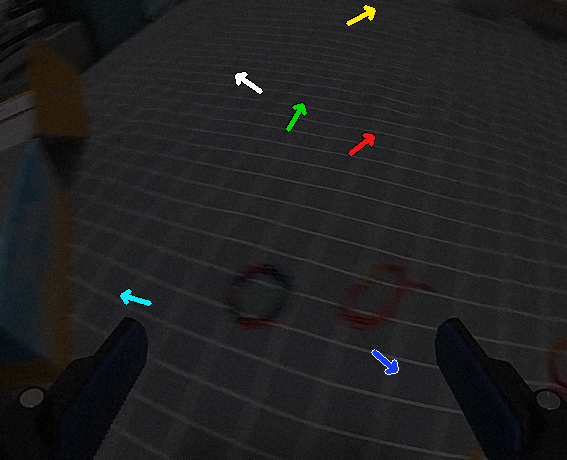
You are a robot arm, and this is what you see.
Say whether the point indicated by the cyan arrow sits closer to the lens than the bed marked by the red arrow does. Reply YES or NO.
YES
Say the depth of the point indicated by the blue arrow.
278 mm
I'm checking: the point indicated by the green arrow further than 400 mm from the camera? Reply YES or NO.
YES
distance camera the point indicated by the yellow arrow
808 mm
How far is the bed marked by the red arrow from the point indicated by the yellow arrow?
547 mm
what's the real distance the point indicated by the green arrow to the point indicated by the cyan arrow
410 mm
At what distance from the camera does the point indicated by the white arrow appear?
660 mm
